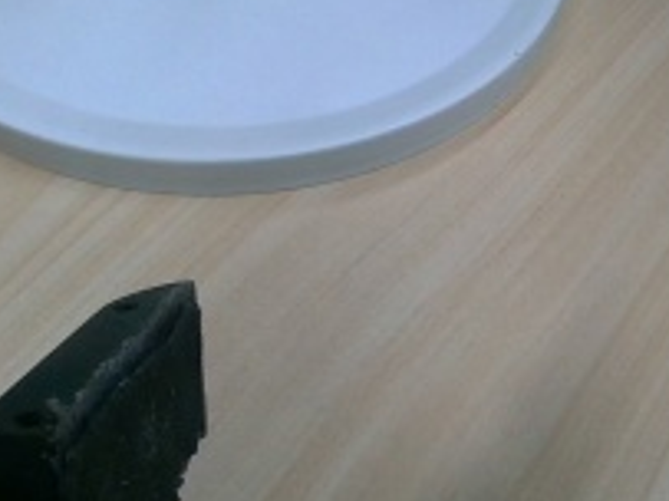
Between point x=291, y=476 and point x=370, y=100, what's the distance in meters? Round it.
0.09

How much more distant than point x=291, y=459 is point x=60, y=133 in meters? Round it.
0.03

Camera-wise, point x=535, y=44 or point x=308, y=387, which is closer?
point x=308, y=387

the depth at point x=403, y=80 in meters? Round it.
0.19

Where along the depth axis is point x=291, y=476, counting from the camera in meters? Round it.
0.14

